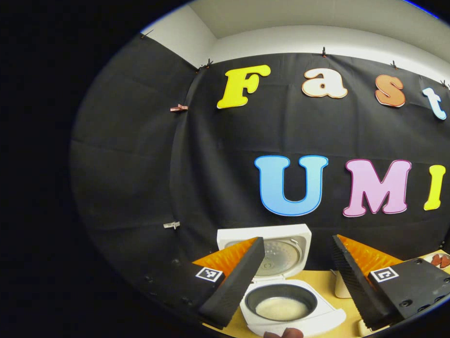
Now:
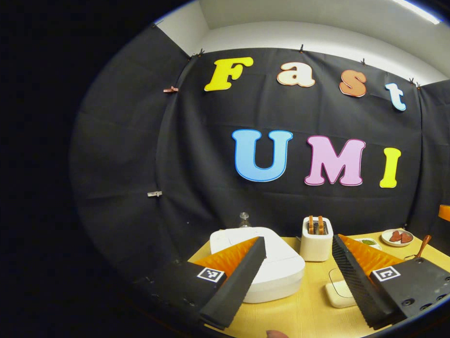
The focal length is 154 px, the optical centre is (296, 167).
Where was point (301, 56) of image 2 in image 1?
[326, 61]
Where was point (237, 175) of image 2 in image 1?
[264, 208]
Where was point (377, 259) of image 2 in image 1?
on the gripper
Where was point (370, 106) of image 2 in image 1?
[411, 117]
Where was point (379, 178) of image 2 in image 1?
[424, 201]
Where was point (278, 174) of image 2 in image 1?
[312, 207]
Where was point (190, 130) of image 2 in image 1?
[205, 156]
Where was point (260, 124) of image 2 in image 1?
[288, 148]
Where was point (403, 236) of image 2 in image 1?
[443, 259]
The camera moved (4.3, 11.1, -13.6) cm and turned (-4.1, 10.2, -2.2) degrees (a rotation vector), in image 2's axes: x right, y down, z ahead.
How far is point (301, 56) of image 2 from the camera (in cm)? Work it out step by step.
Same point in image 1: (326, 61)
Lens distortion: too large to triangulate
Estimated depth: about 81.2 cm
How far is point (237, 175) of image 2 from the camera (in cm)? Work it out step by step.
Same point in image 1: (264, 208)
Lens distortion: too large to triangulate
Estimated depth: about 78.6 cm
